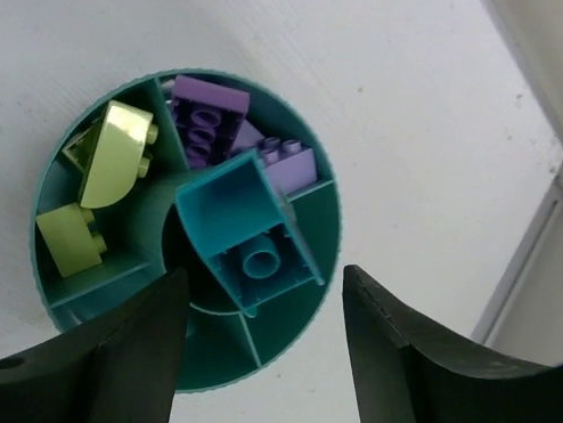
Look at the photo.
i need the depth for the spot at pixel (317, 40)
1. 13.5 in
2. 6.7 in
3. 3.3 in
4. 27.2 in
1. 13.5 in
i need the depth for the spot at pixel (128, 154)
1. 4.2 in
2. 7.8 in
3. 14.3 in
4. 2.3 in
2. 7.8 in
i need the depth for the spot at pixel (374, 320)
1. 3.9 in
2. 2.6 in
1. 3.9 in
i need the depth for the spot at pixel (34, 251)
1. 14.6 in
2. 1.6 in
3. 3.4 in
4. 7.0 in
4. 7.0 in
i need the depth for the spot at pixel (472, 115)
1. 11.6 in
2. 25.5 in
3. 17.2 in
3. 17.2 in
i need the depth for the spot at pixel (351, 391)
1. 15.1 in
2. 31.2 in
1. 15.1 in
